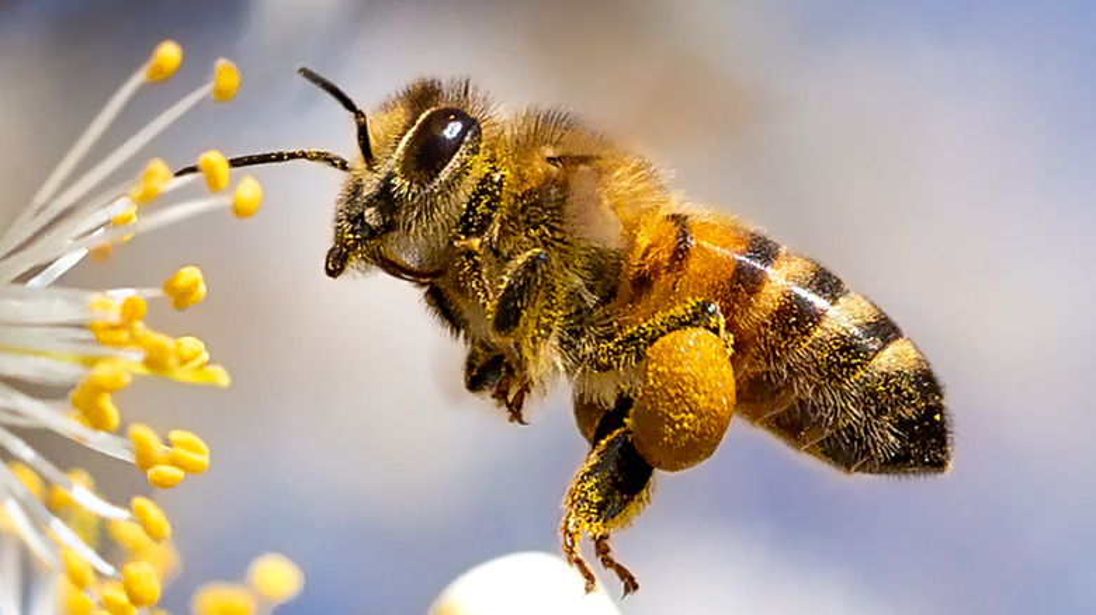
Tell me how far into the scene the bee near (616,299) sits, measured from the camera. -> It's about 4.8 cm away.
